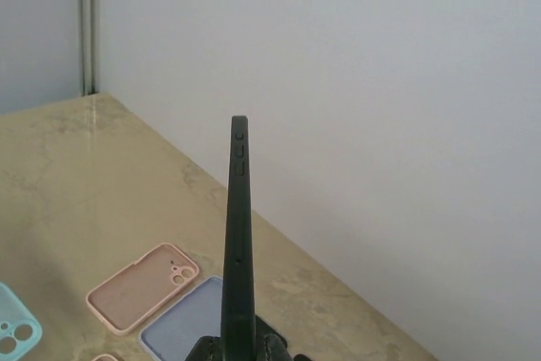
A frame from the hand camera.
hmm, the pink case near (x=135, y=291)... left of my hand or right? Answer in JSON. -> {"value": "left"}
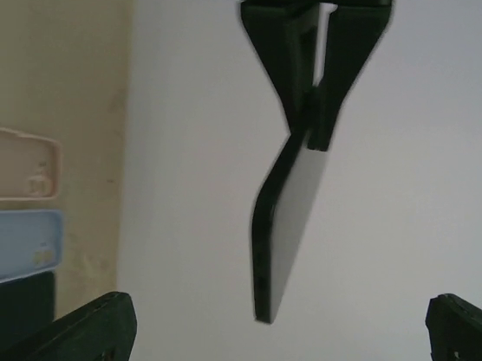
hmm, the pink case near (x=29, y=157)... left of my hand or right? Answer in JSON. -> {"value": "left"}
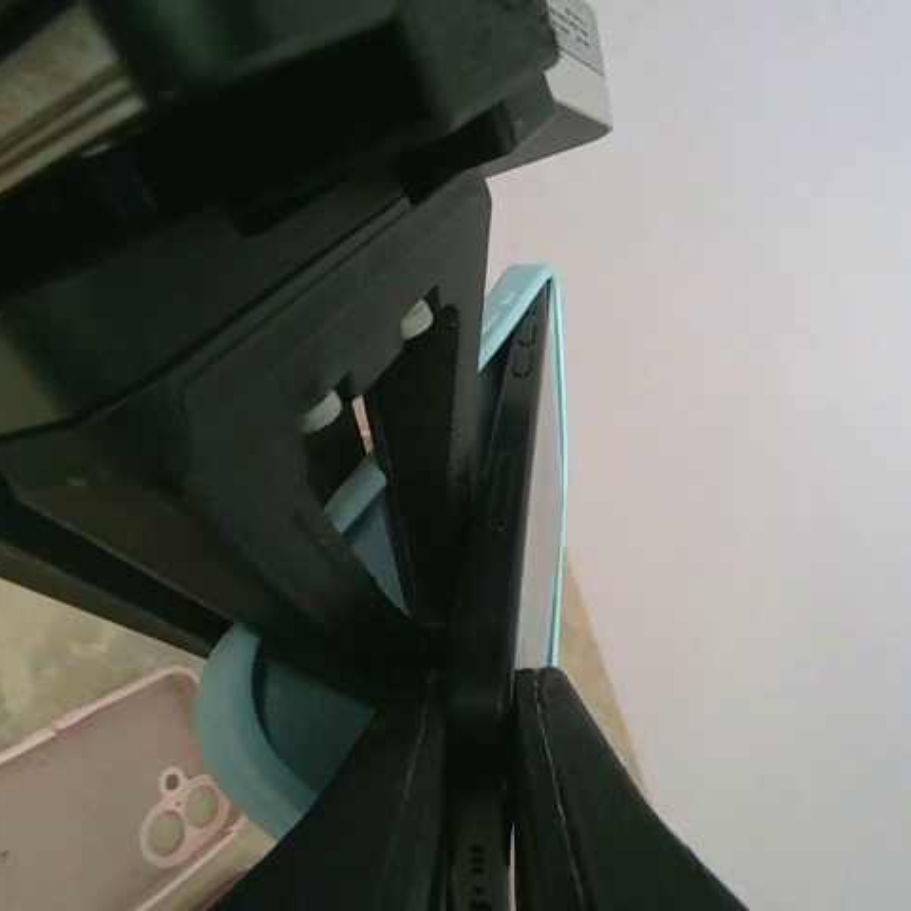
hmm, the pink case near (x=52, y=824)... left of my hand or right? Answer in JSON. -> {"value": "left"}
